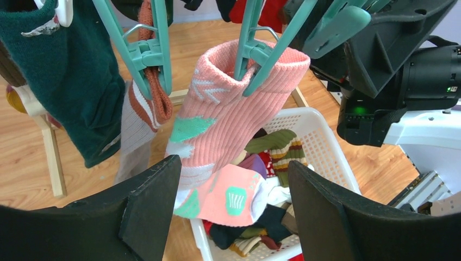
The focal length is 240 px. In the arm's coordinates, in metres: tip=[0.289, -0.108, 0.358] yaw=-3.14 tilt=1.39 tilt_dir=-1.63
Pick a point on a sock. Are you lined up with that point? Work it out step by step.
Sock: at (221, 115)
Going straight down, the gripper lands at: (192, 209)
Error right in the image ≈ -0.012 m (as if seen from straight overhead; perspective puts the point's pixel right of the landing spot)
Error up in the image ≈ 0.023 m
Image right, in the arm's axes = (cos(yaw), sin(yaw)) = (cos(-3.14), sin(-3.14)) = (-1.000, -0.002)
Image up, in the arm's axes = (-sin(yaw), cos(yaw)) = (0.002, -1.000)
Move = error right · image right + error up · image up = -0.012 · (-1.000, -0.002) + 0.023 · (0.002, -1.000) = (0.012, -0.023) m
Goal = tip + move = (0.289, -0.108) + (0.012, -0.023) = (0.301, -0.131) m
Length of the move = √(0.012² + (-0.023)²) = 0.026 m
Lined up (within 0.02 m)? 0.026 ≥ 0.02, so no
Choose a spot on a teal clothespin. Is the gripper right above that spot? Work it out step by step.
Teal clothespin: at (143, 54)
Going straight down, the gripper lands at: (192, 209)
Error right in the image ≈ -0.059 m
Error up in the image ≈ 0.026 m
Image right, in the arm's axes = (cos(yaw), sin(yaw)) = (cos(-3.14), sin(-3.14)) = (-1.000, -0.002)
Image up, in the arm's axes = (-sin(yaw), cos(yaw)) = (0.002, -1.000)
Move = error right · image right + error up · image up = -0.059 · (-1.000, -0.002) + 0.026 · (0.002, -1.000) = (0.059, -0.026) m
Goal = tip + move = (0.289, -0.108) + (0.059, -0.026) = (0.348, -0.134) m
Length of the move = √(0.059² + (-0.026)²) = 0.064 m
Lined up (within 0.02 m)? 0.064 ≥ 0.02, so no
